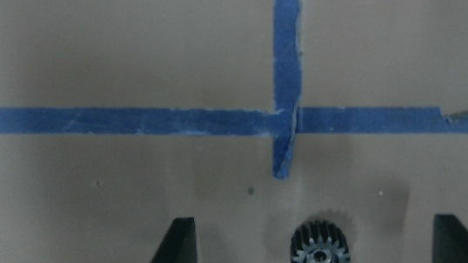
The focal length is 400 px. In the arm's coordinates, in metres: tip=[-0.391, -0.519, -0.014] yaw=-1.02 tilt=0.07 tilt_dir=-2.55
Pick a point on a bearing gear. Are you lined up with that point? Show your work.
Bearing gear: at (319, 255)
Where the gripper would land: (312, 225)
Offset right in the image ≈ 0.002 m
Offset up in the image ≈ -0.007 m
Image right, in the arm's axes = (cos(yaw), sin(yaw)) = (cos(-1.02), sin(-1.02)) = (0.523, -0.852)
Image up, in the arm's axes = (-sin(yaw), cos(yaw)) = (0.852, 0.523)
Move = offset right × image right + offset up × image up = 0.002 × (0.523, -0.852) + (-0.007) × (0.852, 0.523) = (-0.005, -0.005) m
Goal = tip + move = (-0.391, -0.519) + (-0.005, -0.005) = (-0.396, -0.524) m
Length of the move = √((-0.005)² + (-0.005)²) = 0.007 m
Lined up (within 0.02 m)? 0.007 < 0.02, so yes
